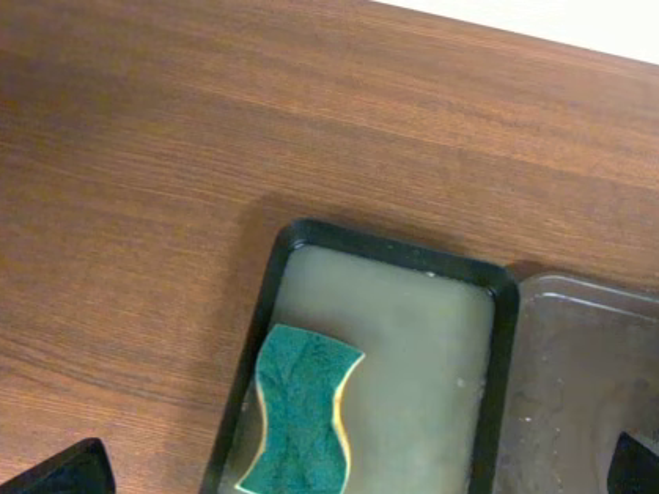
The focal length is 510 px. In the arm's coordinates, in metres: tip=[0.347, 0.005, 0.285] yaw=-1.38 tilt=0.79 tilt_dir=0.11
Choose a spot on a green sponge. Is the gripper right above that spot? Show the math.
Green sponge: pixel (298, 472)
Where the gripper would land: (330, 459)
Error right in the image ≈ -0.021 m
Error up in the image ≈ -0.008 m
Image right, in the arm's axes = (cos(yaw), sin(yaw)) = (cos(-1.38), sin(-1.38)) = (0.190, -0.982)
Image up, in the arm's axes = (-sin(yaw), cos(yaw)) = (0.982, 0.190)
Move = error right * image right + error up * image up = -0.021 * (0.190, -0.982) + (-0.008) * (0.982, 0.190) = (-0.012, 0.019) m
Target = tip + move = (0.347, 0.005) + (-0.012, 0.019) = (0.335, 0.024) m
Length of the move = sqrt((-0.012)^2 + 0.019^2) = 0.022 m
Lined up (within 0.02 m)? 0.022 >= 0.02, so no
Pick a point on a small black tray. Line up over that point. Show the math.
Small black tray: pixel (316, 233)
Where the gripper would land: (330, 459)
Error right in the image ≈ -0.016 m
Error up in the image ≈ 0.171 m
Image right, in the arm's axes = (cos(yaw), sin(yaw)) = (cos(-1.38), sin(-1.38)) = (0.190, -0.982)
Image up, in the arm's axes = (-sin(yaw), cos(yaw)) = (0.982, 0.190)
Move = error right * image right + error up * image up = -0.016 * (0.190, -0.982) + 0.171 * (0.982, 0.190) = (0.165, 0.048) m
Target = tip + move = (0.347, 0.005) + (0.165, 0.048) = (0.512, 0.053) m
Length of the move = sqrt(0.165^2 + 0.048^2) = 0.172 m
Lined up to begin with (within 0.02 m)? 0.172 >= 0.02, so no
